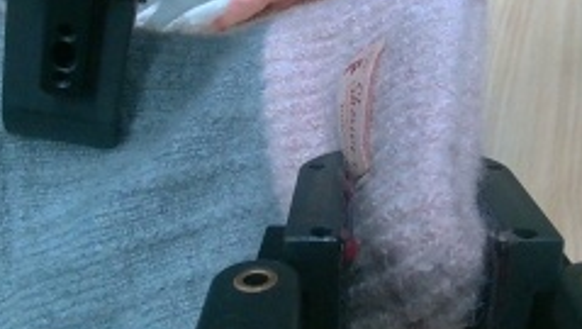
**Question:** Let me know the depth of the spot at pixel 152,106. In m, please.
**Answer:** about 0.145m

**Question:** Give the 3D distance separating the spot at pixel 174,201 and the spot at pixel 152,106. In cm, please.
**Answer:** about 2.9cm

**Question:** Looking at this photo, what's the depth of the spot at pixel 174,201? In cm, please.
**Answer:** about 13.1cm

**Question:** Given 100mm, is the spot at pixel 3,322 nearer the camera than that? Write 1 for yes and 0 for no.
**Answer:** 0

